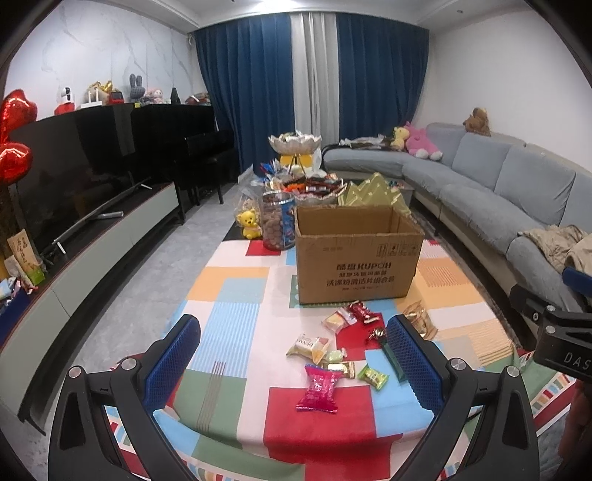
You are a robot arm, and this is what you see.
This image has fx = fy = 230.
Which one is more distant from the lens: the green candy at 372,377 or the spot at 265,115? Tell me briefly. The spot at 265,115, I'd say.
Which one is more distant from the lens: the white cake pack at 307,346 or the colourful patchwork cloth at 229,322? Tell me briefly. The colourful patchwork cloth, I'd say.
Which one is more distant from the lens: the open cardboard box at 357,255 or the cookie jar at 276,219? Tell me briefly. The cookie jar, I'd say.
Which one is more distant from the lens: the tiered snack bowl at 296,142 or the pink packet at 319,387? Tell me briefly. The tiered snack bowl, I'd say.
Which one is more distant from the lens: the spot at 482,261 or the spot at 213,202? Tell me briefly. The spot at 213,202, I'd say.
